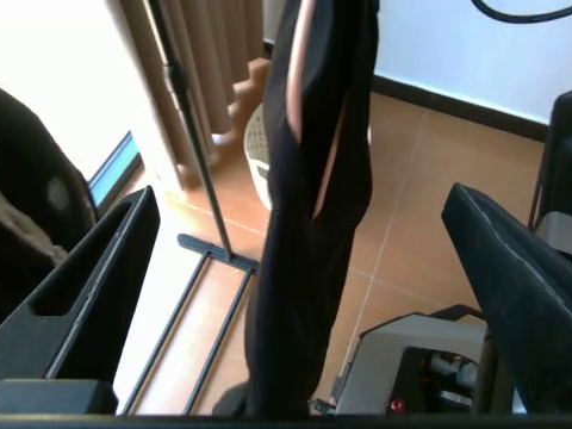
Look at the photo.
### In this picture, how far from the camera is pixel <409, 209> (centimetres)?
145.6 cm.

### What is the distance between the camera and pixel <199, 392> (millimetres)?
1148 mm.

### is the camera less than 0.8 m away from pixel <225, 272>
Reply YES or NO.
NO.

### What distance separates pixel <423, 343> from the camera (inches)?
38.3 in.

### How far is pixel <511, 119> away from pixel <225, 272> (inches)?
51.1 in.

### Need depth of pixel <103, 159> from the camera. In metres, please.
1.508 m.

